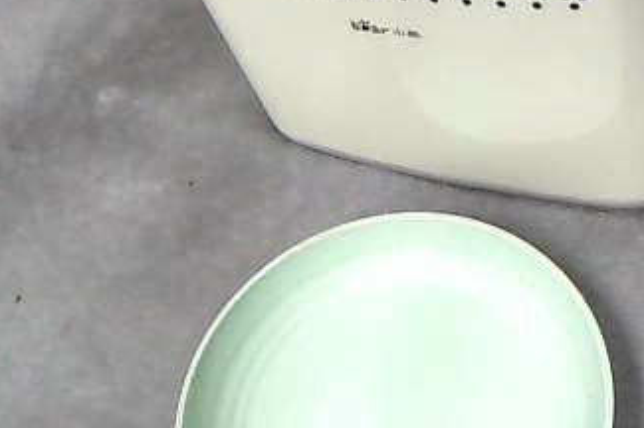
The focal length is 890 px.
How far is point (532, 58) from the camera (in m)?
0.34
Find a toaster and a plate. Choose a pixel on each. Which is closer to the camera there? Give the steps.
Toaster: pixel (541, 26), depth ≈ 32.7 cm
Plate: pixel (393, 425), depth ≈ 41.4 cm
Comparison: 32.7 < 41.4
Closer: toaster
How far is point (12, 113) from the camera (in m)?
0.61
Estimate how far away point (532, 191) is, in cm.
43.2
